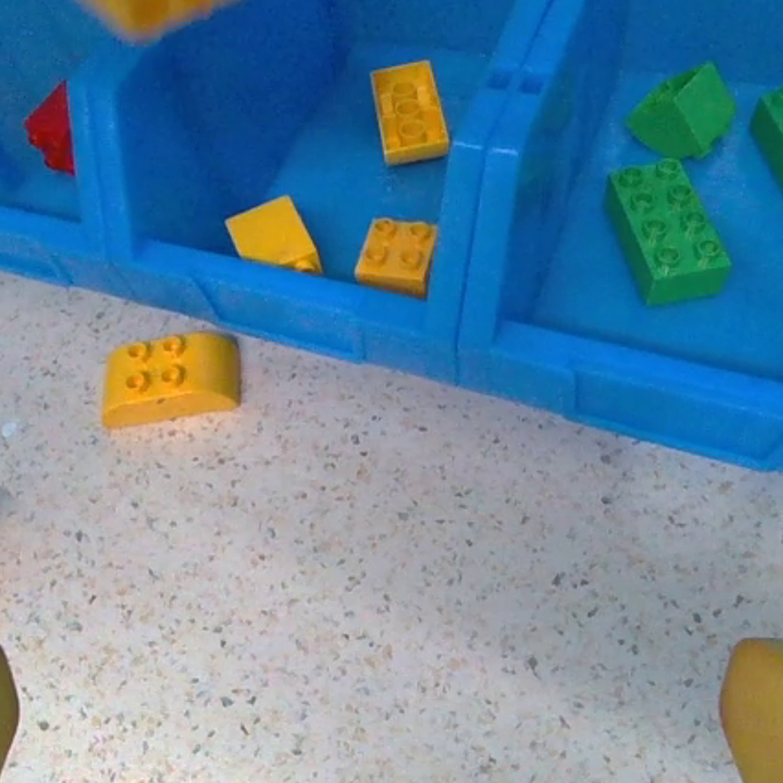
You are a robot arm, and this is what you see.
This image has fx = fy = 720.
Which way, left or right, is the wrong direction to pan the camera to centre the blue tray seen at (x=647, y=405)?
left
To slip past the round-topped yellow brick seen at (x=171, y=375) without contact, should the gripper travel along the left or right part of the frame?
right
